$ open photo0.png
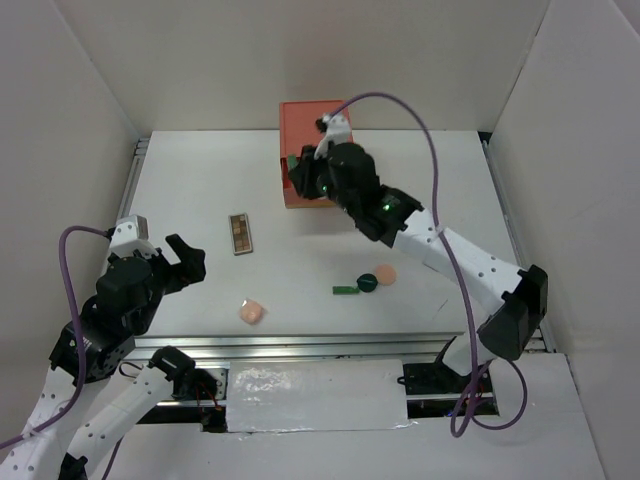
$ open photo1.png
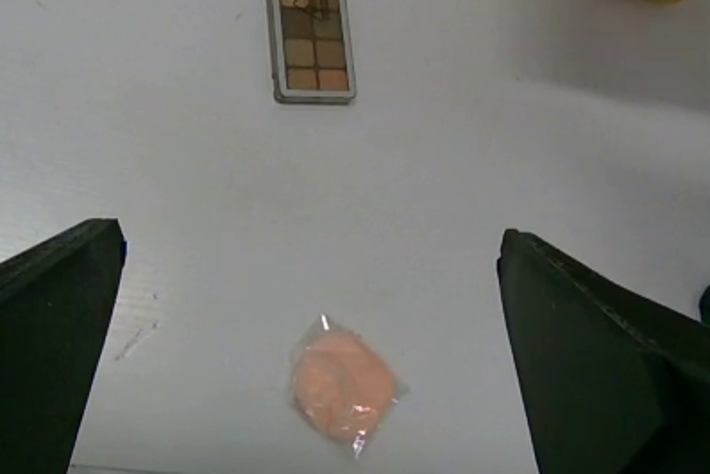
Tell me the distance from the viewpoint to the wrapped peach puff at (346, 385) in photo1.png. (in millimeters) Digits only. 397
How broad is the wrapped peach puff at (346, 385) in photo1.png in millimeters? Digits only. 63
